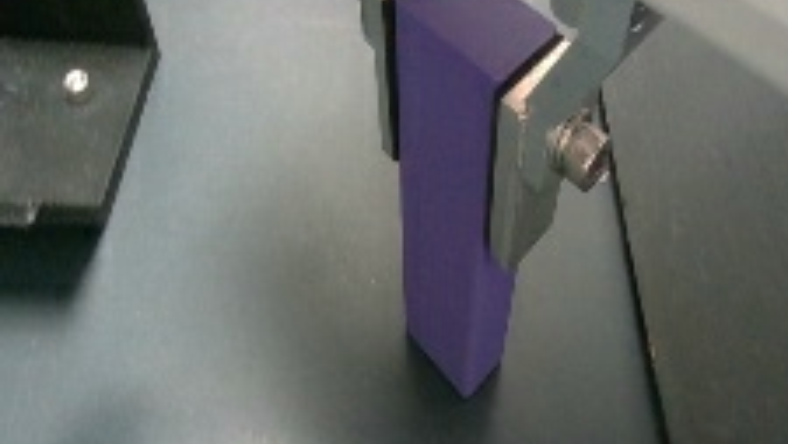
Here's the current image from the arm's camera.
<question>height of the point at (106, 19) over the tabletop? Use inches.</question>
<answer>0.7 inches.</answer>
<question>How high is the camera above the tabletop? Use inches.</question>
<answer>6.7 inches.</answer>
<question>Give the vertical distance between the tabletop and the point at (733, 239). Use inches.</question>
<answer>1.4 inches.</answer>
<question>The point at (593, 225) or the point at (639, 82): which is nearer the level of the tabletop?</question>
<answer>The point at (593, 225).</answer>
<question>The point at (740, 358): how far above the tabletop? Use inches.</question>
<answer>1.1 inches.</answer>
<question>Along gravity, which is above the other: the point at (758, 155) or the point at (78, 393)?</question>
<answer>The point at (758, 155).</answer>
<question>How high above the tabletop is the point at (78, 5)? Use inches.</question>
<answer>0.9 inches.</answer>
